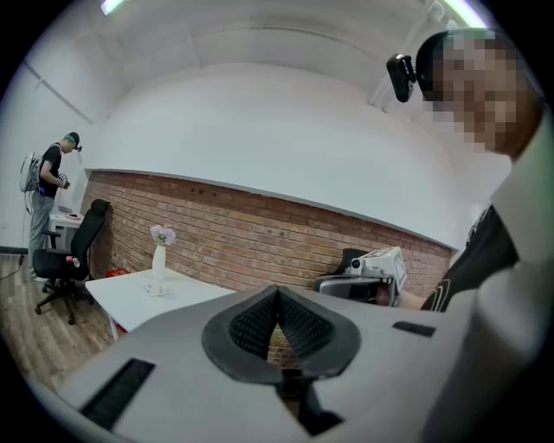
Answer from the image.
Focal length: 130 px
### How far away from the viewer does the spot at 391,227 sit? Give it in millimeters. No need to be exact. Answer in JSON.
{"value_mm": 963}

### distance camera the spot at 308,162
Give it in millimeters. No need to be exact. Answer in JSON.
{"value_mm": 809}

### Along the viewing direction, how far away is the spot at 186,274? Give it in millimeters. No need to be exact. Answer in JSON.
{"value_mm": 807}

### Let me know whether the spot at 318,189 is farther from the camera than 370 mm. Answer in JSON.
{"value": true}

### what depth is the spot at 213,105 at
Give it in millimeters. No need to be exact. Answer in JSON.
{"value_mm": 838}

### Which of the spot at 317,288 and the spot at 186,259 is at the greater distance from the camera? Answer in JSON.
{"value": "spot at 186,259"}

